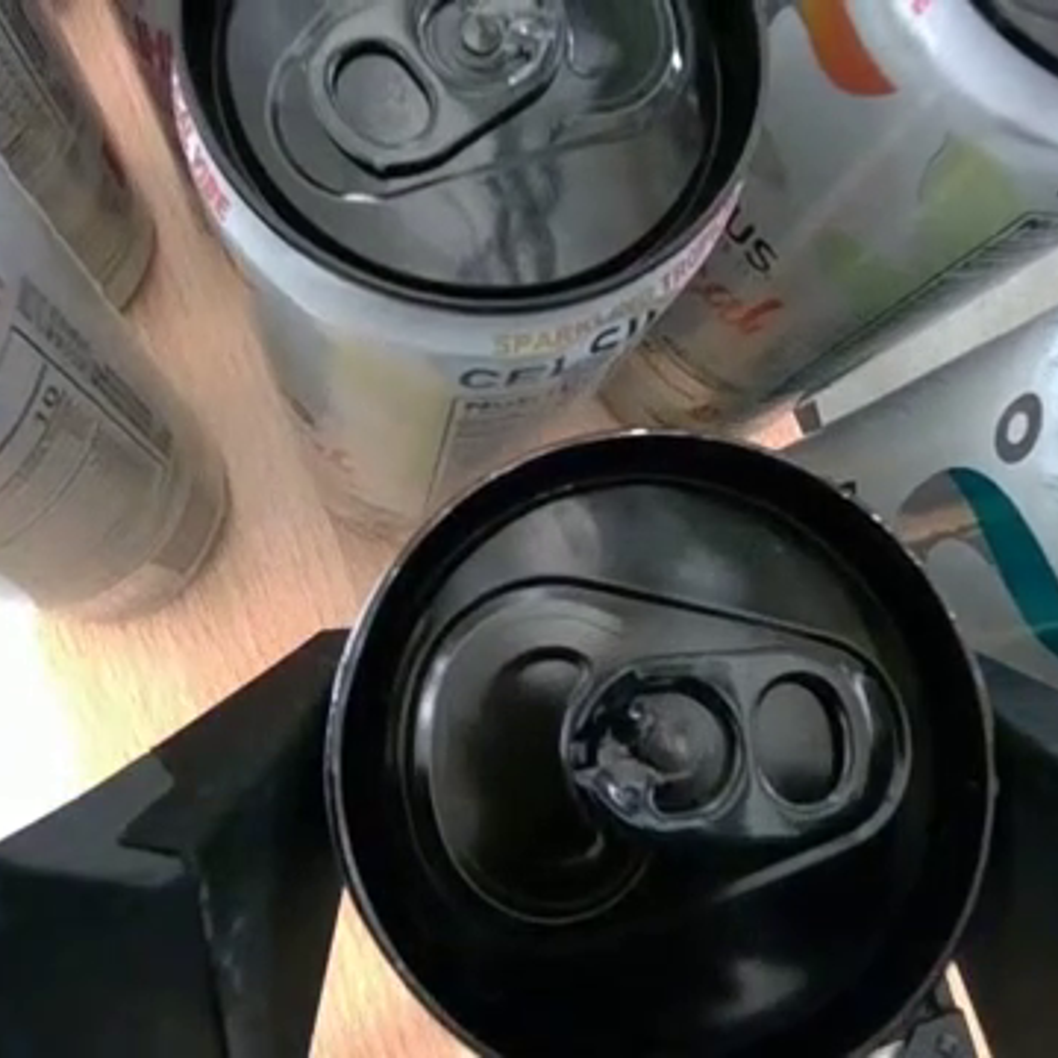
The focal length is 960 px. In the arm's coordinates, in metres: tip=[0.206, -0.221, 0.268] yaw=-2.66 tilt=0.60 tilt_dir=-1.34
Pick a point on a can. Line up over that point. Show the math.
Can: pixel (659, 739)
Spot straight below the gripper: (613, 691)
Offset right in the picture ~ -0.004 m
Offset up in the picture ~ -0.006 m
Picture right, in the arm's axes = (cos(yaw), sin(yaw)) = (cos(-2.66), sin(-2.66)) = (-0.886, -0.463)
Picture up, in the arm's axes = (-sin(yaw), cos(yaw)) = (0.463, -0.886)
Move = offset right * picture right + offset up * picture up = -0.004 * (-0.886, -0.463) + (-0.006) * (0.463, -0.886) = (0.001, 0.007) m
New position = tip + move = (0.206, -0.221) + (0.001, 0.007) = (0.207, -0.214) m
Length of the move = sqrt(0.001**2 + 0.007**2) = 0.007 m
Lined up already (within 0.02 m)? 0.007 < 0.02, so yes
